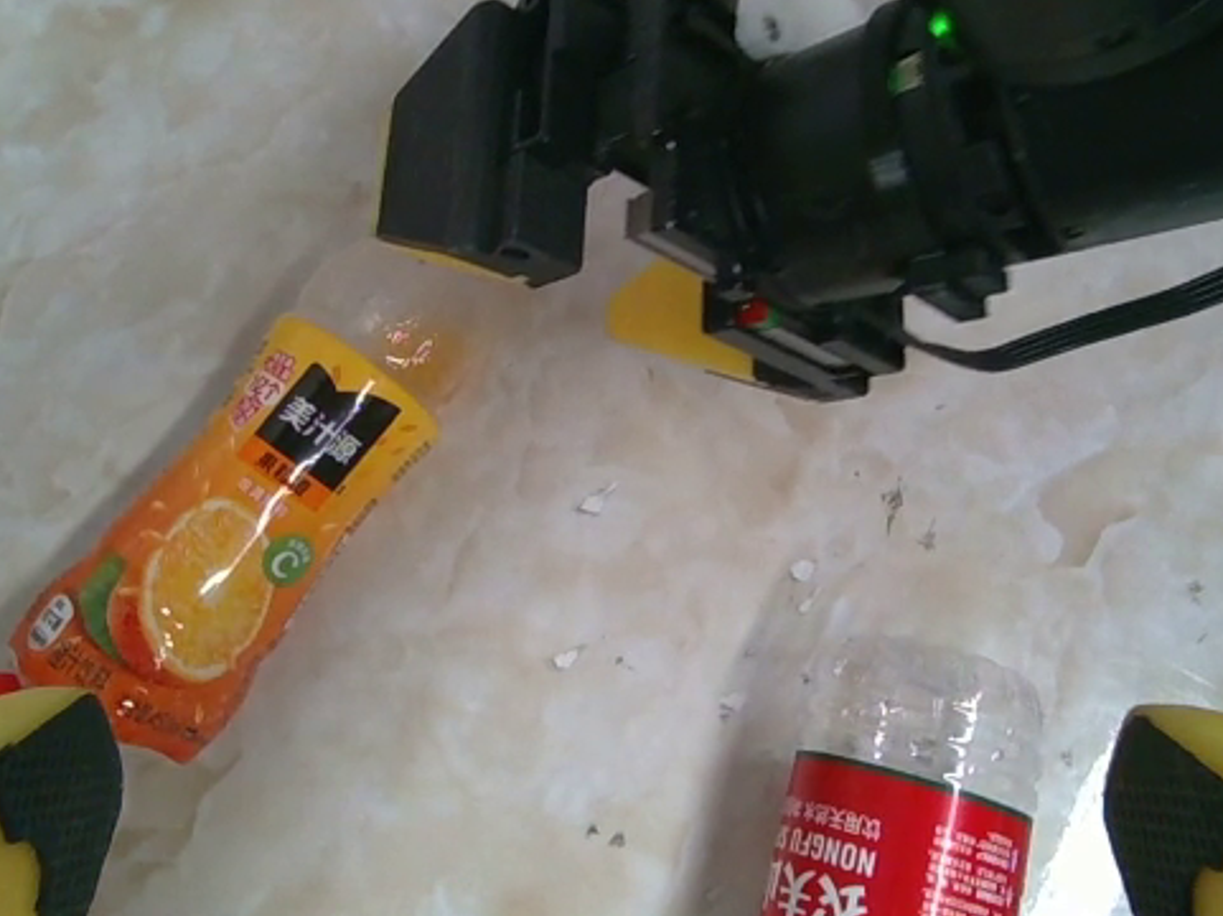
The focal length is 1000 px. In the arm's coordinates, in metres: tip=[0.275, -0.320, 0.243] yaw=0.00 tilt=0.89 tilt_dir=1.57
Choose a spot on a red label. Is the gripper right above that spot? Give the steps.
Red label: pixel (893, 876)
Where the gripper would land: (605, 819)
Offset right in the picture ≈ 0.068 m
Offset up in the picture ≈ -0.014 m
Picture right, in the arm's axes = (cos(yaw), sin(yaw)) = (cos(0.00), sin(0.00)) = (1.000, 0.000)
Picture up, in the arm's axes = (-sin(yaw), cos(yaw)) = (0.000, 1.000)
Move = offset right * picture right + offset up * picture up = 0.068 * (1.000, 0.000) + (-0.014) * (0.000, 1.000) = (0.068, -0.014) m
Target = tip + move = (0.275, -0.320) + (0.068, -0.014) = (0.343, -0.334) m
Distance to move = sqrt(0.068^2 + (-0.014)^2) = 0.069 m
Lined up (within 0.02 m)? 0.069 >= 0.02, so no
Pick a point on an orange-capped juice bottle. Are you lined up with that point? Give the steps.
Orange-capped juice bottle: pixel (166, 617)
Where the gripper would land: (605, 819)
Offset right in the picture ≈ -0.118 m
Offset up in the picture ≈ 0.048 m
Picture right, in the arm's axes = (cos(yaw), sin(yaw)) = (cos(0.00), sin(0.00)) = (1.000, 0.000)
Picture up, in the arm's axes = (-sin(yaw), cos(yaw)) = (0.000, 1.000)
Move = offset right * picture right + offset up * picture up = -0.118 * (1.000, 0.000) + 0.048 * (0.000, 1.000) = (-0.118, 0.048) m
Target = tip + move = (0.275, -0.320) + (-0.118, 0.048) = (0.157, -0.272) m
Distance to move = sqrt((-0.118)^2 + 0.048^2) = 0.127 m
Lined up (within 0.02 m)? 0.127 >= 0.02, so no
